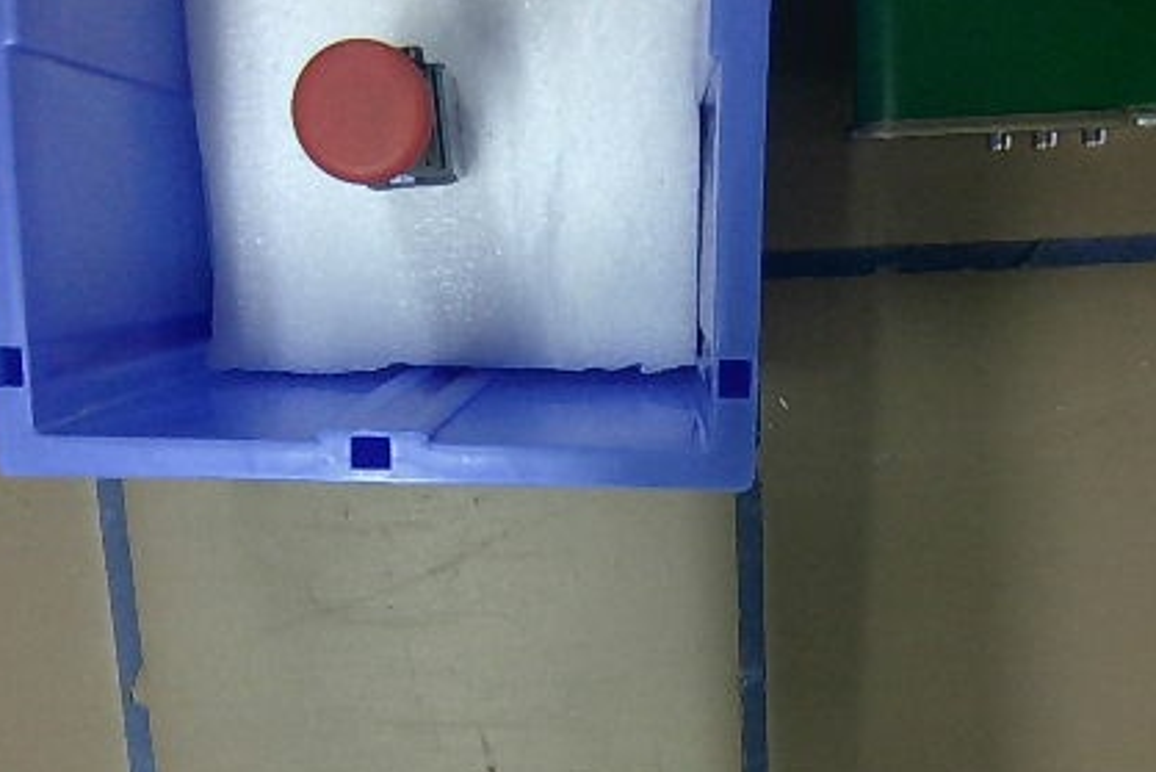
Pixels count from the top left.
will need to grip the red button, how wide is it
Answer:
3.9 cm.
